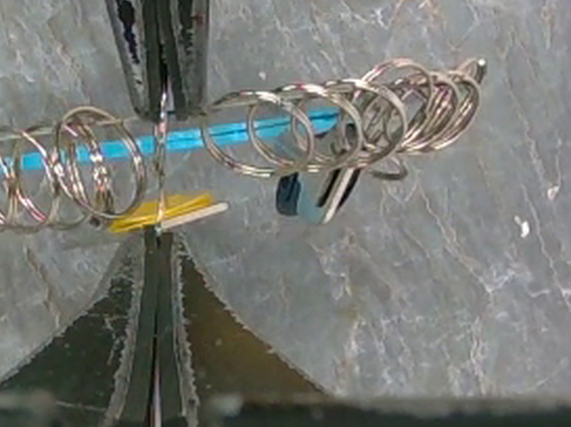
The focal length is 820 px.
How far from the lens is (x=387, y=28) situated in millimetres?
406

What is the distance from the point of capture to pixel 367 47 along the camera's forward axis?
1.317 ft

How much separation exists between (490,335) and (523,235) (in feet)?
0.174

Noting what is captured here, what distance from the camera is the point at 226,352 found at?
0.310 feet

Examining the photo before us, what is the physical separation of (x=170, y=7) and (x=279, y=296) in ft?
0.868

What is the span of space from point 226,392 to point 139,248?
0.059 m

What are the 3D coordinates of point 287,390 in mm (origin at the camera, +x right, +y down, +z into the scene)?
(0, 18, 84)

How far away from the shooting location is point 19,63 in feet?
1.113

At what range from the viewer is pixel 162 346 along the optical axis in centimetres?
9.7

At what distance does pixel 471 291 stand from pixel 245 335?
1.087ft

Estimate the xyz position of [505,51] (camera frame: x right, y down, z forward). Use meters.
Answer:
(0.111, -0.083, 0.430)

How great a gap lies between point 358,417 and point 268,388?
50 millimetres

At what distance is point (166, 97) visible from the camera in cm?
14.2

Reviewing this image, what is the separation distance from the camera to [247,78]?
378mm

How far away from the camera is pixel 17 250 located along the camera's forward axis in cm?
33.8

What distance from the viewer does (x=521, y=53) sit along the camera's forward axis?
1.423 ft

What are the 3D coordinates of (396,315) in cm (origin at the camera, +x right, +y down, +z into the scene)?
(5.1, 4.7, 40.3)

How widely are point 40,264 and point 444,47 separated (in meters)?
0.224

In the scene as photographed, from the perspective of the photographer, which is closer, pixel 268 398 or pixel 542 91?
pixel 268 398
